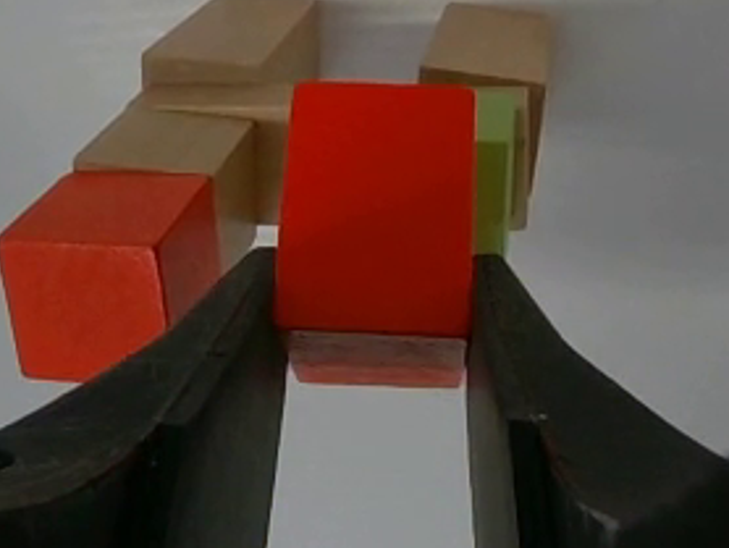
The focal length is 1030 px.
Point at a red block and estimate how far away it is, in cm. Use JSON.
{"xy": [111, 258], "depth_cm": 14.6}
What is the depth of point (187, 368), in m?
0.098
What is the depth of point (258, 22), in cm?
22.5
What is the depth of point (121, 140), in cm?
17.8
